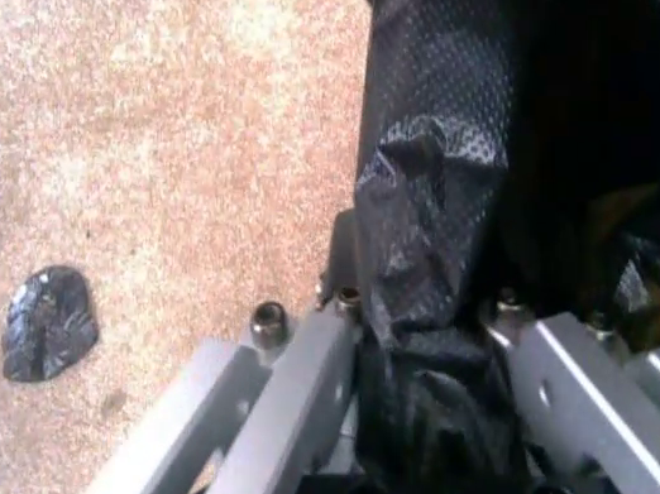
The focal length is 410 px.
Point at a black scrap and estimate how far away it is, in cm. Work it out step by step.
Position in the image: (49, 322)
Edge pixels: (6, 325), (96, 321)
Size in the image = √((96 - 6)² + (325 - 321)²) = 90 px
Actual size ≈ 6.5 cm
Distance from the camera = focal length × actual size / size in the image = 410 × 6.5 / 90 = 29.6 cm
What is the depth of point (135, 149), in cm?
31.5
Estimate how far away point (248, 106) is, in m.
0.323
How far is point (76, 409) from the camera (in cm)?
28.5
